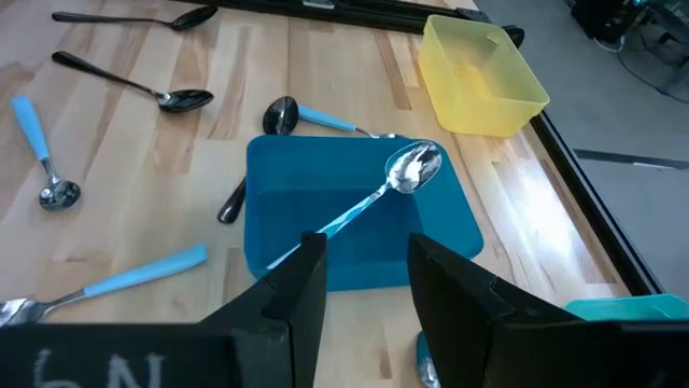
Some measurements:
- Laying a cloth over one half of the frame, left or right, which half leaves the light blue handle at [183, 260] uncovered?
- right
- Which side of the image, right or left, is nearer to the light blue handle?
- left
